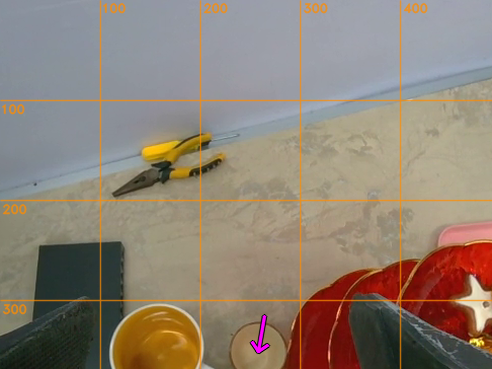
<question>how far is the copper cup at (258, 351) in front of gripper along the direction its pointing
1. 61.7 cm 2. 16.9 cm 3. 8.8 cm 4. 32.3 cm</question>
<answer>2. 16.9 cm</answer>
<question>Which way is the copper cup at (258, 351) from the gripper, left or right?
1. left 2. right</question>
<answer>2. right</answer>
